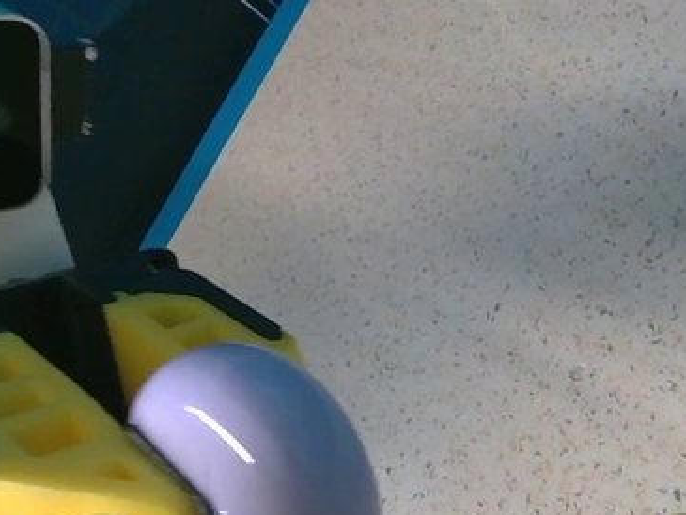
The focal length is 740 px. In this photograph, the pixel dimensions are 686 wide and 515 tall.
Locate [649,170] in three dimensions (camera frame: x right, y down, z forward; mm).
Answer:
(153, -44, 359)

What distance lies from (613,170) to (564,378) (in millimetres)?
113

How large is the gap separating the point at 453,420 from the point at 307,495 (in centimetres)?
28.5

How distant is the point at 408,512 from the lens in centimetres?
37.0

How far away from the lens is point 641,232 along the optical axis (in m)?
0.35

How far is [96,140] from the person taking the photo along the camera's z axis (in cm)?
72.2

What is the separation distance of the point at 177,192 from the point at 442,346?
43.3cm

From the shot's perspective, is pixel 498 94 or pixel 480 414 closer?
pixel 480 414

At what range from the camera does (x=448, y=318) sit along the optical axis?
41.0 cm

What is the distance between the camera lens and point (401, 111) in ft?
1.74

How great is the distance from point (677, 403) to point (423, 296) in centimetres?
16.7

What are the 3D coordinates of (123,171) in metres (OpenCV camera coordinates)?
(-0.217, -0.084, 0.743)

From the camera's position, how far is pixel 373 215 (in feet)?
1.64

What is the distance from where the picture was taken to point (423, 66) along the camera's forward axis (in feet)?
1.76

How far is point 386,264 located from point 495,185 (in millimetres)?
86

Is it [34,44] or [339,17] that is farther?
[339,17]

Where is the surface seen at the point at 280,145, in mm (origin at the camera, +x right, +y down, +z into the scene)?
(-52, -95, 632)

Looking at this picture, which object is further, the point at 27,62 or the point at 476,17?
the point at 476,17

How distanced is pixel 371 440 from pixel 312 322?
10.8 cm

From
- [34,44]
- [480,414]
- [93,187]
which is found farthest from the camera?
[93,187]

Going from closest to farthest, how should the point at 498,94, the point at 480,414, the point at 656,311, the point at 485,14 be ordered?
the point at 656,311 → the point at 480,414 → the point at 498,94 → the point at 485,14

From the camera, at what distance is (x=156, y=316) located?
6.22 inches

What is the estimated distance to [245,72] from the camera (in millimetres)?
769
